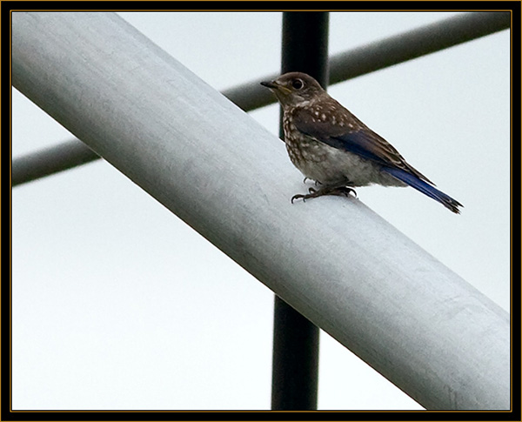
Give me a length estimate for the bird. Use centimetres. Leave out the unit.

17.1

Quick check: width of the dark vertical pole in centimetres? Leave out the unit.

3.6

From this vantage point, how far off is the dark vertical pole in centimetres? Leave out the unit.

105.7

